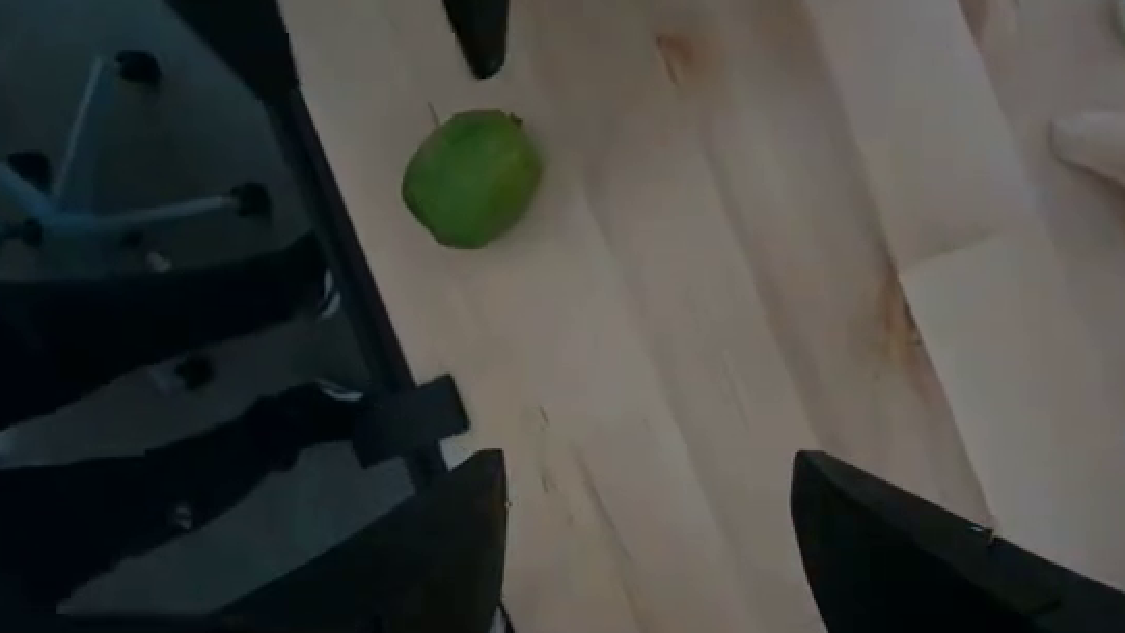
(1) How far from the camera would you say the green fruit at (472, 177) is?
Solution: 235 mm.
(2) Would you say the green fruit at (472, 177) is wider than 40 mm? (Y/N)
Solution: Y.
